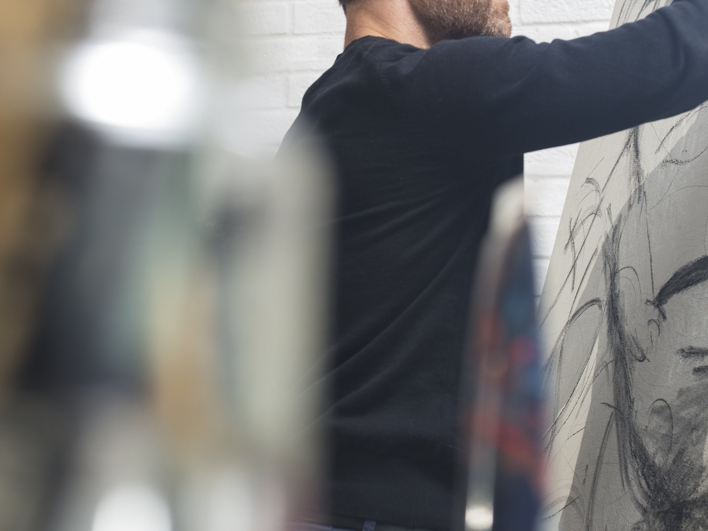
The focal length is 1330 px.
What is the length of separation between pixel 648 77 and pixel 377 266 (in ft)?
1.22

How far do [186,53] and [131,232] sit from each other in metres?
0.05

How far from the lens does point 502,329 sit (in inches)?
23.4

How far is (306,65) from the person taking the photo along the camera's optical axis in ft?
9.06

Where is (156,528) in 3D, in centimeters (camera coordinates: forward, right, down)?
(31, -5, 6)

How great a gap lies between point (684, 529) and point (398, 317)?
388 mm

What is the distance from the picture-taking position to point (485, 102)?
1.47 meters

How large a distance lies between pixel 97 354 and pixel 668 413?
4.41 ft

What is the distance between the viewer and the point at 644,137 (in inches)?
74.3

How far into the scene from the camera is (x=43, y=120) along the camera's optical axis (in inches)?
12.0

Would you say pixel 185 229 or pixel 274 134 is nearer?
pixel 185 229

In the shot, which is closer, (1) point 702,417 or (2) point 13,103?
(2) point 13,103

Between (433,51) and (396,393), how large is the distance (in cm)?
39

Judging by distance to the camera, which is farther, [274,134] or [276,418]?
[274,134]

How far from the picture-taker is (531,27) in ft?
8.90

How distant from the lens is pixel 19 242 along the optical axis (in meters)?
0.30

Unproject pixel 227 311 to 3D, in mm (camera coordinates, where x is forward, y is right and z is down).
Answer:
(348, -33, 12)

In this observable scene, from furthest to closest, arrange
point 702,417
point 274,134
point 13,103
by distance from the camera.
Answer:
point 274,134, point 702,417, point 13,103

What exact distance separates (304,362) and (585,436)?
1443 millimetres

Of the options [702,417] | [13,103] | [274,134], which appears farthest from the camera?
[274,134]

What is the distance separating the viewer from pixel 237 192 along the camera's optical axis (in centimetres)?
36

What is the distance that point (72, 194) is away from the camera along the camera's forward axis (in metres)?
0.31

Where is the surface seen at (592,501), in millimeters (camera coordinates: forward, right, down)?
(1739, 305, 301)
